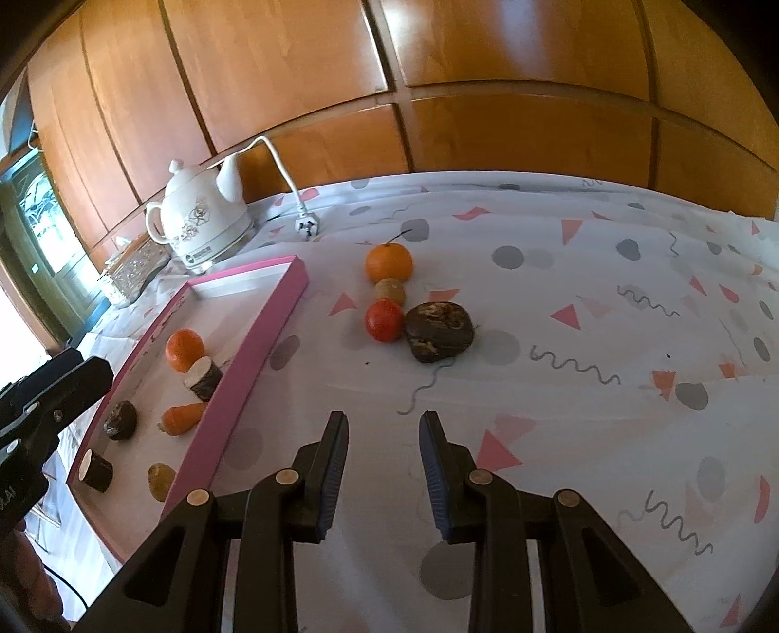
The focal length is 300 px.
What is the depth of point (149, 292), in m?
0.458
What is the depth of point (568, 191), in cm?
31.2
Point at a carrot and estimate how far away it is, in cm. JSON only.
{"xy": [179, 418], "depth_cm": 18.0}
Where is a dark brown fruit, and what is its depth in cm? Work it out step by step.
Pixel: (439, 328)
Edge pixels: (407, 339), (470, 320)
Size in pixels = sqrt((470 - 407)^2 + (339 - 320)^2) = 66 px
Actual size: about 4.3 cm
Distance from the camera = focal length * actual size / size in pixels = 300 * 4.3 / 66 = 19.5 cm
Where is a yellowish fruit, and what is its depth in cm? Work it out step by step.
Pixel: (388, 288)
Edge pixels: (375, 285), (405, 295)
Size in pixels = sqrt((405 - 375)^2 + (295 - 285)^2) = 32 px
Actual size: about 2.4 cm
Distance from the camera = focal length * actual size / size in pixels = 300 * 2.4 / 32 = 22.5 cm
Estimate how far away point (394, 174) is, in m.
0.409
